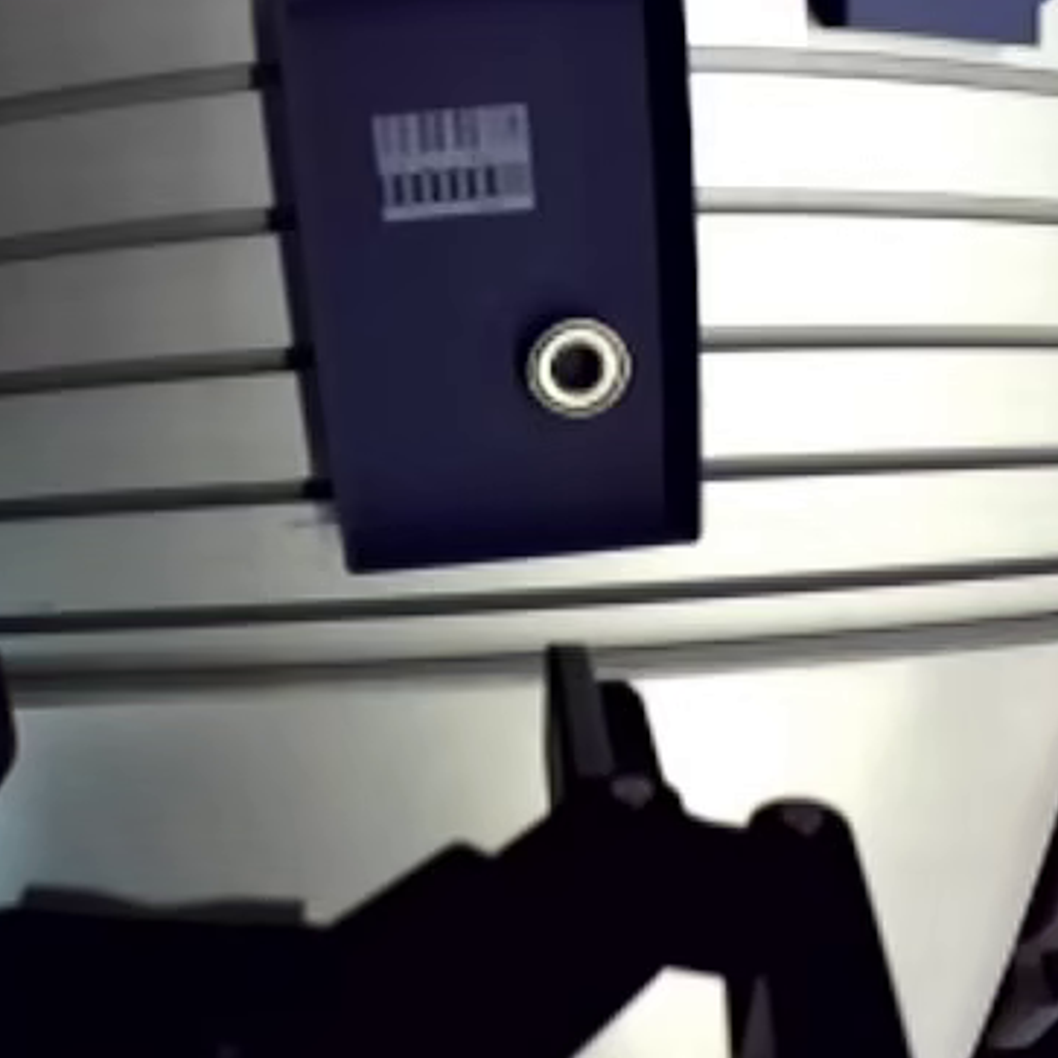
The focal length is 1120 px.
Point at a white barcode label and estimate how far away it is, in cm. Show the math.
Position in the image: (456, 153)
Edge pixels: (379, 168), (533, 157)
Span in pixels = sqrt((533 - 379)^2 + (168 - 157)^2) = 154 px
Physical span: about 5.1 cm
Depth = focal length * physical span / span in pixels = 1120 * 5.1 / 154 = 37.1 cm
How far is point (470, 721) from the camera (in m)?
0.442
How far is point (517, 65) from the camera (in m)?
0.340
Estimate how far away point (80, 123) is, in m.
0.346
